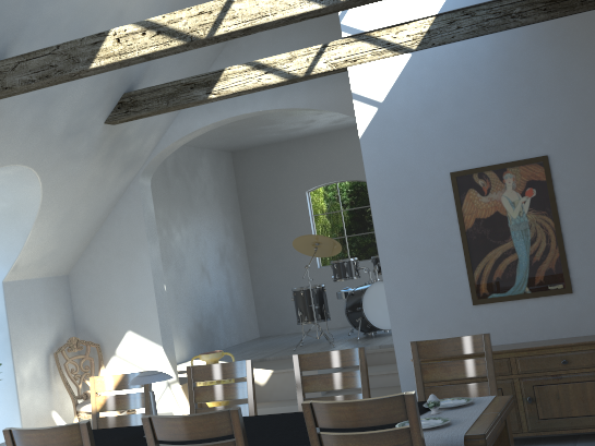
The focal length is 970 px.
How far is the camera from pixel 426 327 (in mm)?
7806

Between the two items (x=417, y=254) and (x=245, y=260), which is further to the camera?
(x=245, y=260)

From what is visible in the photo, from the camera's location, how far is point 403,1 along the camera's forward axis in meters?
7.83

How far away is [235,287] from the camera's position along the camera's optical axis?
14.6 m

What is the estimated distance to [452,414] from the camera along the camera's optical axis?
15.5ft

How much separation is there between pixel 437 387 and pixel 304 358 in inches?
32.9

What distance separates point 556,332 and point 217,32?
343cm

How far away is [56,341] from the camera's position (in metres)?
9.94

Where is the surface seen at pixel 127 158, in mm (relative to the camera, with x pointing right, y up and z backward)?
(-1714, 648, -9632)

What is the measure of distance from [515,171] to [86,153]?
12.7 feet

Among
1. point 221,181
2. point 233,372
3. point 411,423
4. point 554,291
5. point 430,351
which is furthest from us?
point 221,181

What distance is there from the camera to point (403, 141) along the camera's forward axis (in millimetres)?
7842

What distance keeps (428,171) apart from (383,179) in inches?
14.3

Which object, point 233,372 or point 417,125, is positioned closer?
point 233,372

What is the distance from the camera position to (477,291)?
767cm

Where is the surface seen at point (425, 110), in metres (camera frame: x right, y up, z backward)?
(1.01, 0.89, -7.78)

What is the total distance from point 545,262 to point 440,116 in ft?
4.51

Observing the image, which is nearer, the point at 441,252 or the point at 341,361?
the point at 341,361

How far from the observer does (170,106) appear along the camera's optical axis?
8.54m

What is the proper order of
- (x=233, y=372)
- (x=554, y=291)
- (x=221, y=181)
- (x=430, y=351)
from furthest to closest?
1. (x=221, y=181)
2. (x=554, y=291)
3. (x=233, y=372)
4. (x=430, y=351)

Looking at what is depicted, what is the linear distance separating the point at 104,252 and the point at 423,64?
4202mm

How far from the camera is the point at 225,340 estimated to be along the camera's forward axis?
13945 mm

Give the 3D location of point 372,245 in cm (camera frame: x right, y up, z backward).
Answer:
(112, -34, -1468)
